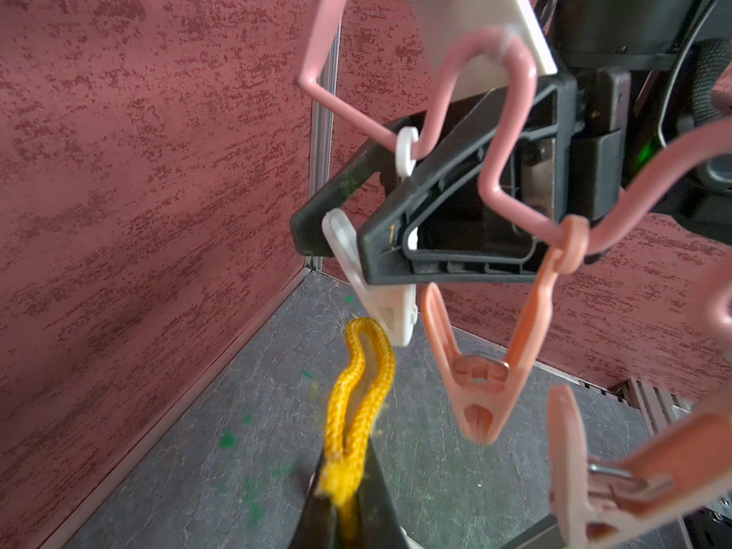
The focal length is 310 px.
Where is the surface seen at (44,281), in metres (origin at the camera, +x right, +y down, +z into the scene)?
(-0.279, 0.006, 0.248)

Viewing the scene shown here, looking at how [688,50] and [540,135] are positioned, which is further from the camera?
[688,50]

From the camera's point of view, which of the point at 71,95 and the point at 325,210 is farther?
the point at 71,95

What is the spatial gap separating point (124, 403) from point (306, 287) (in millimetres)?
396

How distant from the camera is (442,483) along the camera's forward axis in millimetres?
455

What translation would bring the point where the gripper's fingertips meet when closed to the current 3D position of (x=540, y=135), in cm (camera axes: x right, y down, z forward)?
(6.2, -9.2, 0.7)

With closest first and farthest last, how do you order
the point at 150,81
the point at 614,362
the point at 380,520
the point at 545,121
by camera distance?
the point at 380,520 < the point at 545,121 < the point at 150,81 < the point at 614,362

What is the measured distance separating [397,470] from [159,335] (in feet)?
1.239

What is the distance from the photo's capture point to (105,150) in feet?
0.858

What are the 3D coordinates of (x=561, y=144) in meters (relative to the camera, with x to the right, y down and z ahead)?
(0.064, -0.041, 0.107)

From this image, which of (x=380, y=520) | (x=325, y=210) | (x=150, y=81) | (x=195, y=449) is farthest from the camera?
(x=195, y=449)

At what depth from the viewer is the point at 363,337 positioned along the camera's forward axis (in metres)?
0.111

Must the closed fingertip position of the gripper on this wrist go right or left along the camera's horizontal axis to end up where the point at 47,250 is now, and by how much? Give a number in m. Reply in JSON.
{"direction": "left", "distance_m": 0.265}

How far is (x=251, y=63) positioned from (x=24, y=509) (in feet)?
1.777

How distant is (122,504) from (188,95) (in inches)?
18.29

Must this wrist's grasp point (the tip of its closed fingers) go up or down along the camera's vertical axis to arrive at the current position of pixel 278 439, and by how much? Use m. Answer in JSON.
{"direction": "down", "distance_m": 0.181}

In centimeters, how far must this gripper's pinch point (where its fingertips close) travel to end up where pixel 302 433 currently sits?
42.2

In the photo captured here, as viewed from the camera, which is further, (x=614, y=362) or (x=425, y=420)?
(x=614, y=362)

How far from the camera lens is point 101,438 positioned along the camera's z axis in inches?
14.30

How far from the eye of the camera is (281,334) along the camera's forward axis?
597mm

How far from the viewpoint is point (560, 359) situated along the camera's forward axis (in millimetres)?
707

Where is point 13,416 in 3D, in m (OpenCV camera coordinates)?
(-0.322, 0.122, 0.260)

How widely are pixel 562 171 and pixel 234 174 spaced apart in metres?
0.423

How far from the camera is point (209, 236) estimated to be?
42.2 cm

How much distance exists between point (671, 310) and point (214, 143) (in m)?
0.780

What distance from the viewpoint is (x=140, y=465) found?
0.396m

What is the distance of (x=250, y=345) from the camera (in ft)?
1.855
